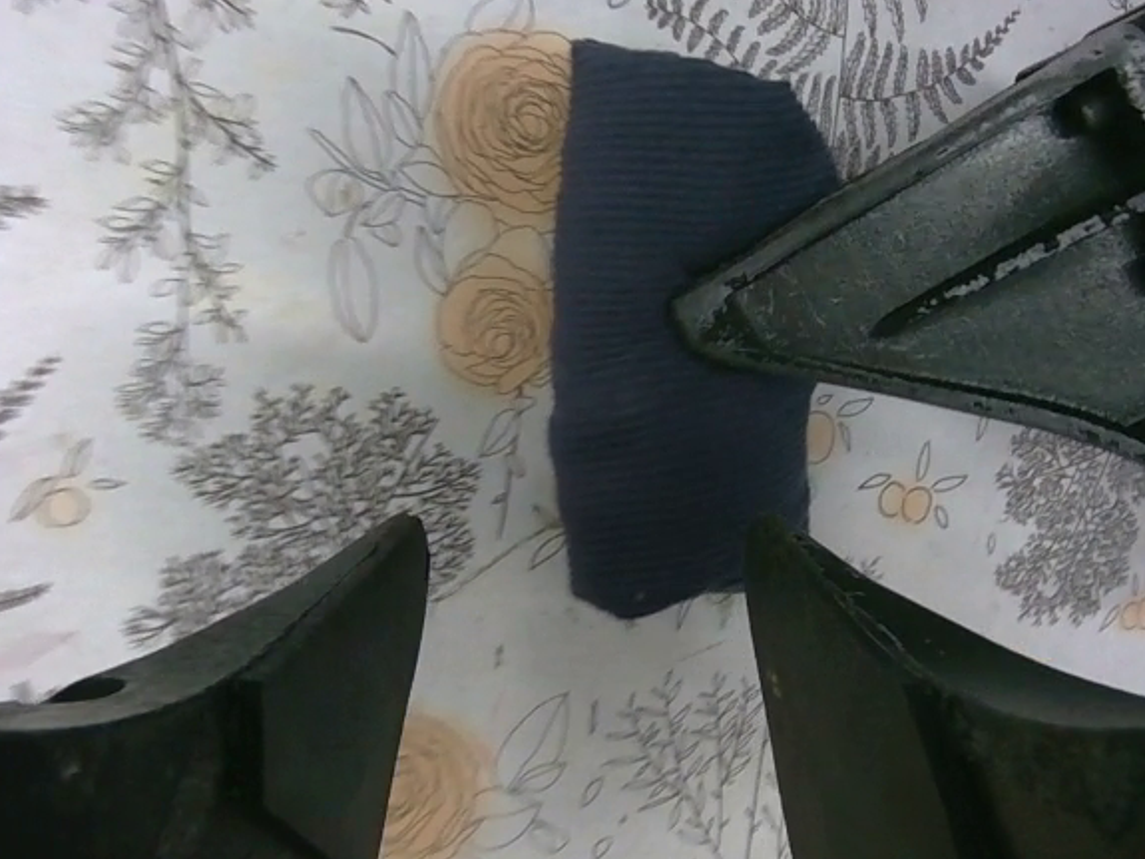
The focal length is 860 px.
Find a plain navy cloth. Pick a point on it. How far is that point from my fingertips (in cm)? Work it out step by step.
Where the fingertips would meet: at (582, 534), depth ≈ 14.9 cm
Plain navy cloth: at (693, 150), depth ≈ 15.3 cm
Forward = object depth - fingertip depth = 15.3 - 14.9 = 0.4 cm
Right of the fingertips ≈ 2.0 cm
Down from the fingertips ≈ -6.7 cm
Straight-line distance = sqrt(forward^2 + right^2 + down^2) = sqrt(0.4^2 + 2.0^2 + (-6.7)^2) = 7.0 cm
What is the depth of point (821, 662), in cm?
9.9
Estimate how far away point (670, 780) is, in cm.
21.0
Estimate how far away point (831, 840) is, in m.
0.097
